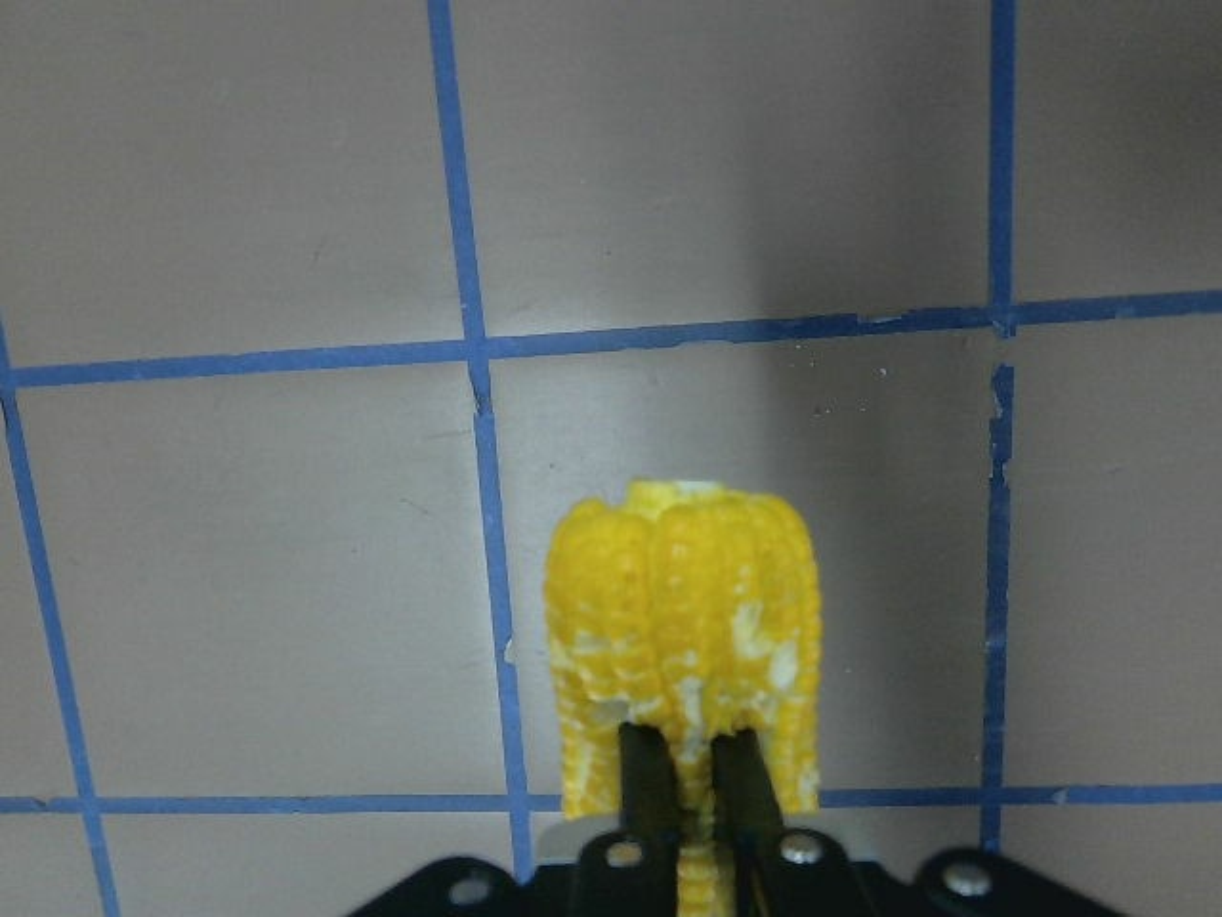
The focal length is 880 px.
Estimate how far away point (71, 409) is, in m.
0.432
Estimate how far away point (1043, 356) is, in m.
0.393
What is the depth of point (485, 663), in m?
0.446
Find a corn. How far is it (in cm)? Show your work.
Location: (684, 629)
Endpoints: (556, 699), (814, 699)
Span in pixels = 814 - 556 = 258 px
Actual span ≈ 4.5 cm
Distance from the camera = focal length × actual span / span in pixels = 880 × 4.5 / 258 = 15.3 cm
